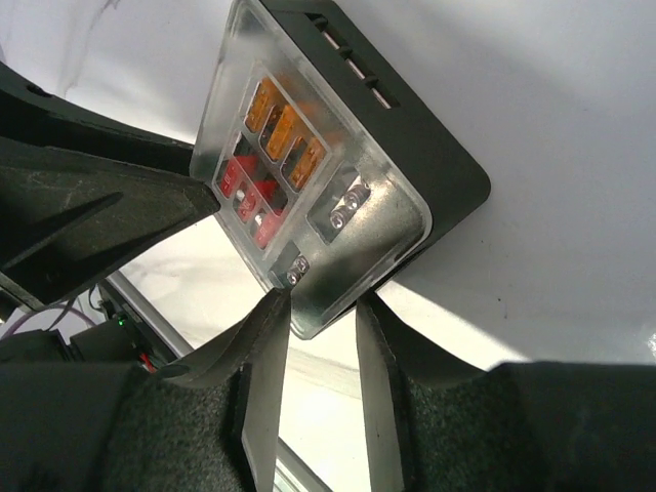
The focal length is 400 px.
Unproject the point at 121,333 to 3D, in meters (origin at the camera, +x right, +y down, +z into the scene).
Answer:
(-0.242, 0.098, 0.461)

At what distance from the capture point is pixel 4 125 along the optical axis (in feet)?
0.520

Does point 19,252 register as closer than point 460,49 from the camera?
No

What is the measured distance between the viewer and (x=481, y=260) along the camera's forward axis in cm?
12.9

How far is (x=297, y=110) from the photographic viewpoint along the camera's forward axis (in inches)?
4.62

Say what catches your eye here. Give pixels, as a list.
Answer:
- see-through plastic lid (379, 236)

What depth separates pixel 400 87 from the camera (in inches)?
4.73

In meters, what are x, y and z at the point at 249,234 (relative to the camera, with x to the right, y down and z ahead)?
(-0.031, -0.006, 0.156)

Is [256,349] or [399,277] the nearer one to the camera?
[256,349]

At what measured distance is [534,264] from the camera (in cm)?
11.7

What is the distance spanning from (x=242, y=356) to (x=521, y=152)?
3.50 inches

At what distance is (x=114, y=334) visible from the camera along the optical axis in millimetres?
457

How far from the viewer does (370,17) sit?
0.414ft

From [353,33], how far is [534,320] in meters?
0.105

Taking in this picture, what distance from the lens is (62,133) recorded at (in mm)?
164

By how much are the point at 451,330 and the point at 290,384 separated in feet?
0.449

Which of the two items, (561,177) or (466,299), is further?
(466,299)

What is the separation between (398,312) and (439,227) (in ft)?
0.228
